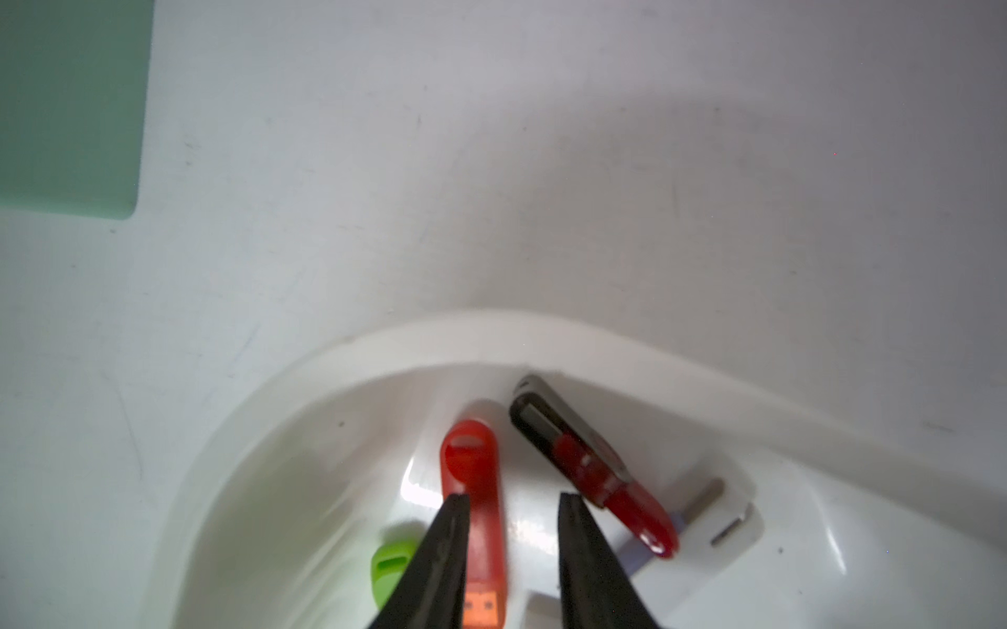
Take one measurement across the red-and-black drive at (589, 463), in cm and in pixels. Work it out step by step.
True size: about 6.2 cm
Edge pixels: (515, 388), (677, 551)
Apparent size = sqrt((677 - 515)^2 + (551 - 388)^2) = 230 px
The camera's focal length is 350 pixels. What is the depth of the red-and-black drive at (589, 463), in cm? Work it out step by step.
Depth = focal length * true size / apparent size = 350 * 6.2 / 230 = 9.4 cm
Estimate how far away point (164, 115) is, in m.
0.105
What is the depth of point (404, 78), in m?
0.098
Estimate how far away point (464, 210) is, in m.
0.102
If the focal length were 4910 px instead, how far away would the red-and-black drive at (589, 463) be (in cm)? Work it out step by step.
Depth = focal length * true size / apparent size = 4910 * 6.2 / 230 = 132.4 cm
